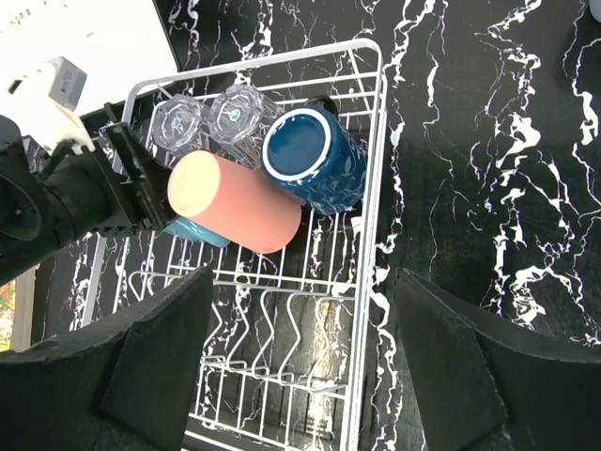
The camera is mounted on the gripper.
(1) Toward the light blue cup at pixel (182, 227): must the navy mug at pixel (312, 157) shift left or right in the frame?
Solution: left
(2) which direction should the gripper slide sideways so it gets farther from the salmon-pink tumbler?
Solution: right
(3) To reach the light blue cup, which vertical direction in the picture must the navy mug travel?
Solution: down
